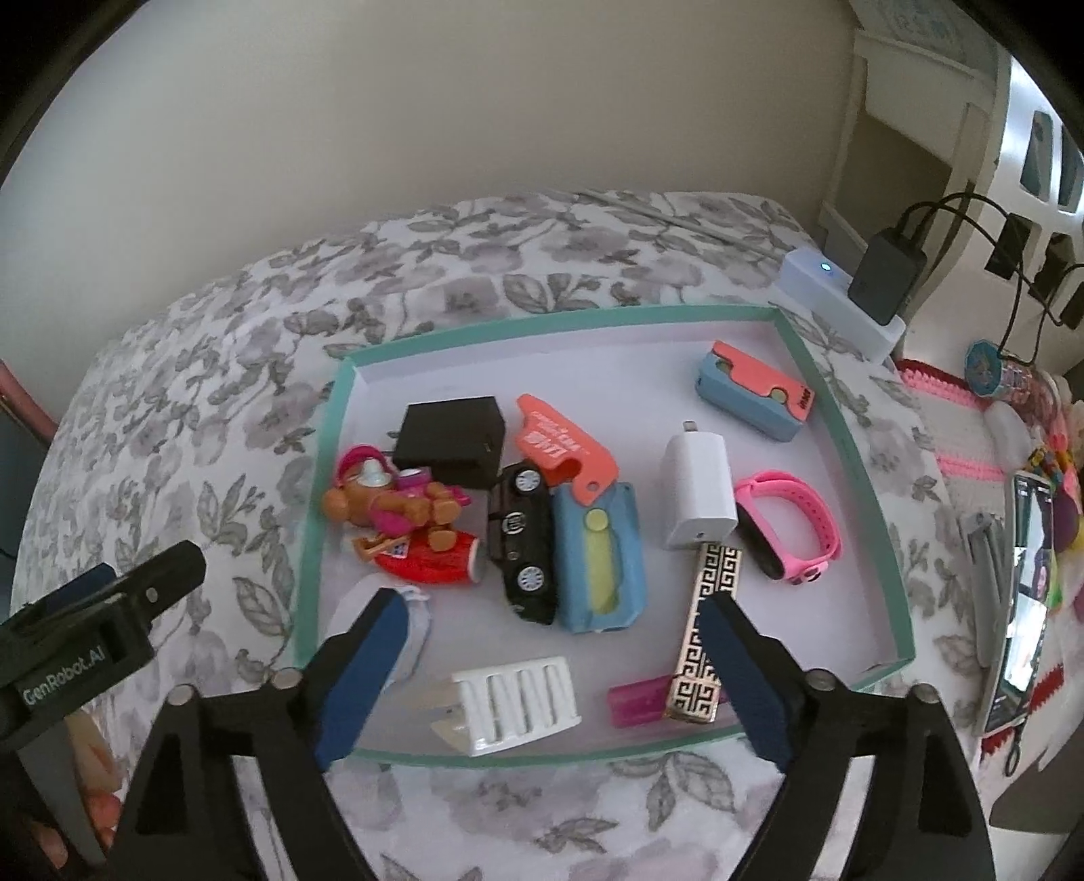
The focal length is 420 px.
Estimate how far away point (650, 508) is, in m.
0.207
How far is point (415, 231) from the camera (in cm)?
36.9
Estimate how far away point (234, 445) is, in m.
0.261
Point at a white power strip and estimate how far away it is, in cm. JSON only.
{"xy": [839, 298], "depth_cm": 24.4}
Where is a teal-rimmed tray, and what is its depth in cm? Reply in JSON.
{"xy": [847, 440], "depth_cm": 18.8}
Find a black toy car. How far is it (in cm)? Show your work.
Position in the image: (521, 543)
Edge pixels: (517, 462), (525, 620)
Apparent size = √((525 − 517)² + (620 − 462)²) = 158 px
Physical size ≈ 6.9 cm
Distance = focal length × physical size ÷ apparent size = 420 × 6.9 ÷ 158 = 18.3 cm
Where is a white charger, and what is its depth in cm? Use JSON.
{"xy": [697, 495], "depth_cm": 16.2}
